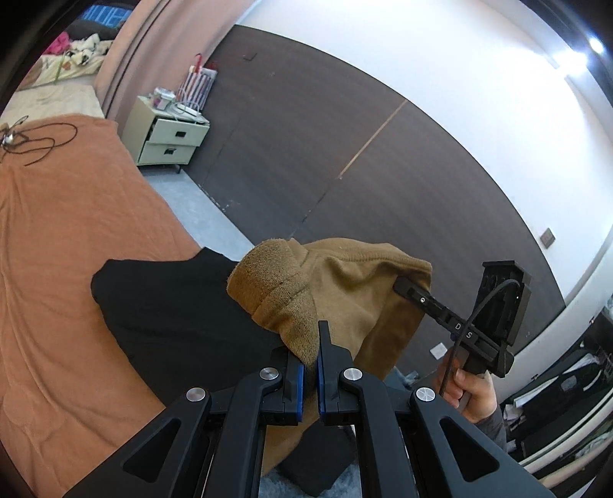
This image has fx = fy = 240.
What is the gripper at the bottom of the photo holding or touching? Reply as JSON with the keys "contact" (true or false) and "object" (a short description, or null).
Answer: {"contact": true, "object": "brown fabric garment"}
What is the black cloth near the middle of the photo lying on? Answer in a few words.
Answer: the orange-brown bed cover
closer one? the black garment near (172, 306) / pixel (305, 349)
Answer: Pixel (305, 349)
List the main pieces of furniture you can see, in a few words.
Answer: bed, small bedside drawer cabinet
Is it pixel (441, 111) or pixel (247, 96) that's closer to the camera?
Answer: Pixel (441, 111)
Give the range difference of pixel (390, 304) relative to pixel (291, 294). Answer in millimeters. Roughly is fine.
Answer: 79 mm
